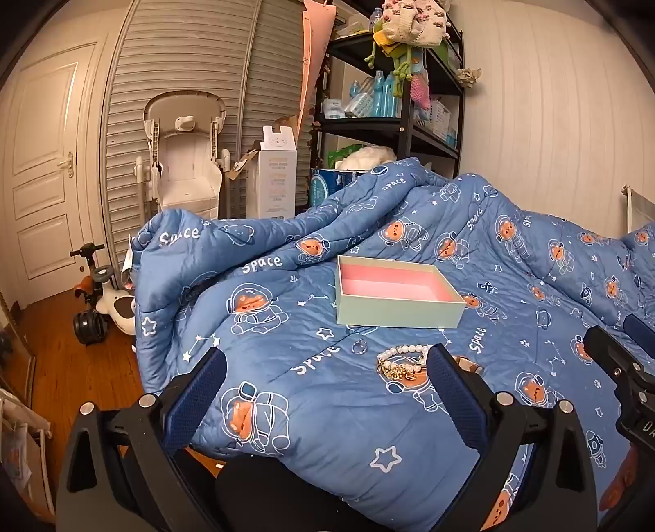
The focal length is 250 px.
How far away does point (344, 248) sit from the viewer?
1.798 ft

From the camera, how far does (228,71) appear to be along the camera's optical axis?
1.082m

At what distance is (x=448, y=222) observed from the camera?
0.546m

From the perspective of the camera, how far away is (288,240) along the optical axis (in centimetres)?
49.9

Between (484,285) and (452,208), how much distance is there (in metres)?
0.202

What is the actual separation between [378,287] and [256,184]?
476 mm

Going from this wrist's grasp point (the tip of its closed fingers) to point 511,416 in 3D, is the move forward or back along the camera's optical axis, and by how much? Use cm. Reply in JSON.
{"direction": "back", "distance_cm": 8.0}

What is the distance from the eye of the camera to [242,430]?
21.5 centimetres

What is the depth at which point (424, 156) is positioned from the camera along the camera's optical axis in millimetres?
1457

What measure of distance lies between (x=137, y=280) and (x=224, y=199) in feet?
3.646

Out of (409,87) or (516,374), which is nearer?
(516,374)

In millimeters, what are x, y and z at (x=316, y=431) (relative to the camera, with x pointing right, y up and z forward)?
(-9, -140, 194)

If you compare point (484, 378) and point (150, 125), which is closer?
point (484, 378)

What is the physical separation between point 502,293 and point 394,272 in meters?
0.288

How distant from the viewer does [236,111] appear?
1262 millimetres

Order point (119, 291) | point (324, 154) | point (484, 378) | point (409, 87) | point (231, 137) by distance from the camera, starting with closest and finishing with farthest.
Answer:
point (484, 378) → point (409, 87) → point (119, 291) → point (231, 137) → point (324, 154)

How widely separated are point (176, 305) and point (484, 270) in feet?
2.188

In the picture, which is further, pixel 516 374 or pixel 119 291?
pixel 119 291

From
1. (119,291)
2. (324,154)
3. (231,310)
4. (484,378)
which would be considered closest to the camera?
(484,378)

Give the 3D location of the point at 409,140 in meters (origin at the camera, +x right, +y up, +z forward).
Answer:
(0.297, 0.488, 0.783)

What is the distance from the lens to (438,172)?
1.433 m

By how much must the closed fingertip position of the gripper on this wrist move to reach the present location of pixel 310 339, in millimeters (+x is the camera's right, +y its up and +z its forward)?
(-21, -46, 184)

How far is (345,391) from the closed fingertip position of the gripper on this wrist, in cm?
13.6

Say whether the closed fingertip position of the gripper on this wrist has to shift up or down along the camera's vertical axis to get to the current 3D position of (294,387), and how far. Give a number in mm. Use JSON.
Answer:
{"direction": "down", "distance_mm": 78}

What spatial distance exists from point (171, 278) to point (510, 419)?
0.387 metres

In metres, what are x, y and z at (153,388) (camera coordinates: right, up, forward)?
(-0.255, -0.166, 0.278)

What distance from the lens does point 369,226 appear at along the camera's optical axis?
1.839 ft
